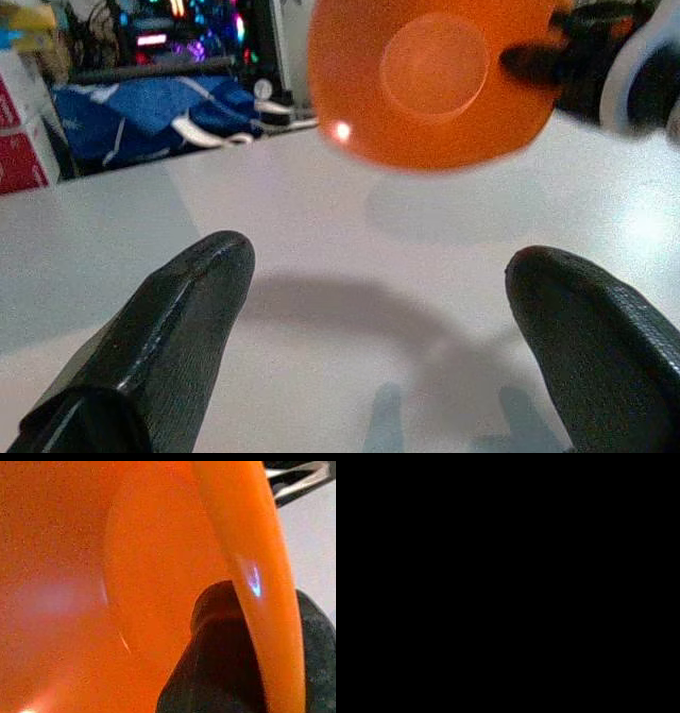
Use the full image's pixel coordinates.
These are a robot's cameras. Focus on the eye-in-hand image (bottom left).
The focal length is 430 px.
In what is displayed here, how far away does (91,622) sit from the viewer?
17.9 cm

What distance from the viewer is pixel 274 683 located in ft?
0.188

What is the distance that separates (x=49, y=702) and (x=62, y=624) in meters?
0.035

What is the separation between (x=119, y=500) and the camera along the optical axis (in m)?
0.147

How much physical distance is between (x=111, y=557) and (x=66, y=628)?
1.62 inches

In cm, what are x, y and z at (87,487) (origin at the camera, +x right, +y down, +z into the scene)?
(-2.7, -3.4, 15.0)

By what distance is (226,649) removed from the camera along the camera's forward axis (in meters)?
0.066

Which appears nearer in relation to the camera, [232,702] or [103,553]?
[232,702]

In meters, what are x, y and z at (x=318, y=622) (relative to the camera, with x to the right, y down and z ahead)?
(0.024, 0.006, 0.067)

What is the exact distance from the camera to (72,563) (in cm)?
17.0

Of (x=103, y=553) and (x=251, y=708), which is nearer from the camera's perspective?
(x=251, y=708)

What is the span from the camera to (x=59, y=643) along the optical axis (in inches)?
7.37

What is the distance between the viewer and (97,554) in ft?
0.541

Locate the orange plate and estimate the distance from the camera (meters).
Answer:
[77,557], 0.168 meters

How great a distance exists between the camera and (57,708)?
0.191 metres

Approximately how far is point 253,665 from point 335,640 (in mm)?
14
